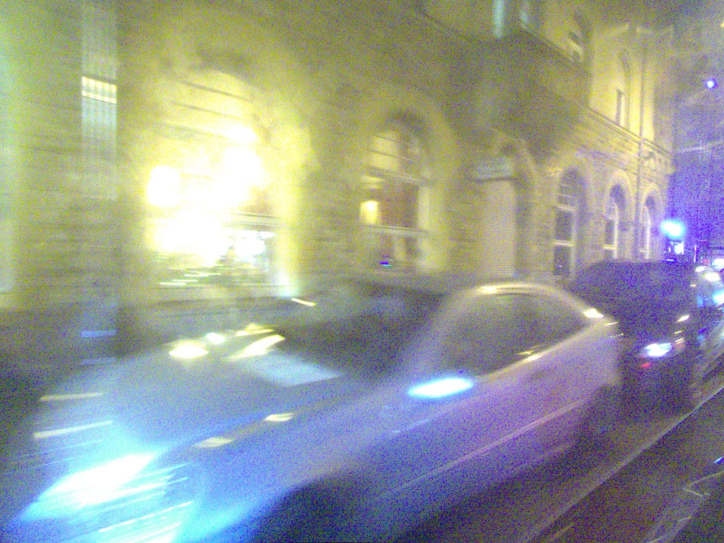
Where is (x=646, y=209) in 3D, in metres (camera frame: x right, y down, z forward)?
(9.98, -2.12, 16.38)

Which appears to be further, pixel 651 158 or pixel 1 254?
pixel 651 158

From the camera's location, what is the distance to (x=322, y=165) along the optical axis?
6393mm

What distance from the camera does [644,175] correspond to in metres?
15.6

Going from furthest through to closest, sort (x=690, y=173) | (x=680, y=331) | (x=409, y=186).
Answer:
(x=690, y=173) → (x=409, y=186) → (x=680, y=331)

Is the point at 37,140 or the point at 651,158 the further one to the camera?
the point at 651,158

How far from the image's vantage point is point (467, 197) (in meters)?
8.76

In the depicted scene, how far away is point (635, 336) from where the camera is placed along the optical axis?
502 cm

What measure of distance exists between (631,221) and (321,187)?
12797 millimetres

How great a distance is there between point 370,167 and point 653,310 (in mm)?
4385

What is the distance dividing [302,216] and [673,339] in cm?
458

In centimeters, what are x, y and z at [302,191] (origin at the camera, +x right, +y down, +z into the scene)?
(-83, -108, 625)

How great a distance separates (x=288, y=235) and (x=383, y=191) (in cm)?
356

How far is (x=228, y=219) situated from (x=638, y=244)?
573 inches

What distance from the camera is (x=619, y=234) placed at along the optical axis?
15364mm

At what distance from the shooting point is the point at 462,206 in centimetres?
871

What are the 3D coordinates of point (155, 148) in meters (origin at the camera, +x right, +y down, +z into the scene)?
(-2.30, -1.32, 4.86)

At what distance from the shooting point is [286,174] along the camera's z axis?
633cm

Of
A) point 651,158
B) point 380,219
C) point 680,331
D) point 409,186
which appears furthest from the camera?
point 651,158

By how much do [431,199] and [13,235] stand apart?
647cm

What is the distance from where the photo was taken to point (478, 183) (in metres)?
8.97

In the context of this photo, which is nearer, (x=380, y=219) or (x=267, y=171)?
(x=267, y=171)

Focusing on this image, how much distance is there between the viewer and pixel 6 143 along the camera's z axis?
13.1ft
